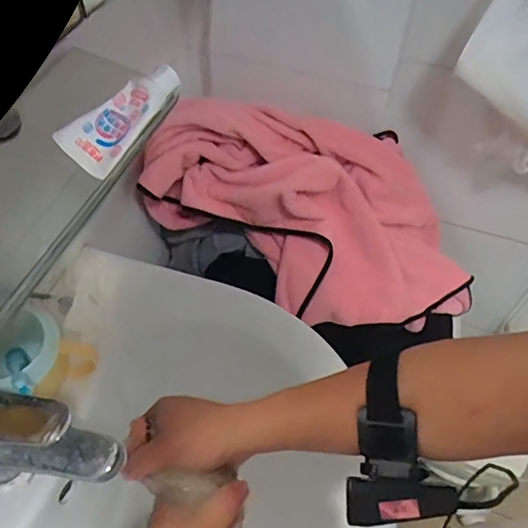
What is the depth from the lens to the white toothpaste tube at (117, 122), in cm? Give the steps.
Edge pixels: (74, 161), (170, 66)
Actual span parallel to the image plane ≈ 11.7 cm
Span in pixels = √((170 − 74)² + (161 − 66)²) = 135 px
Focal length ≈ 510 px
Distance = focal length × actual span ÷ span in pixels = 510 × 11.7 ÷ 135 = 44.2 cm
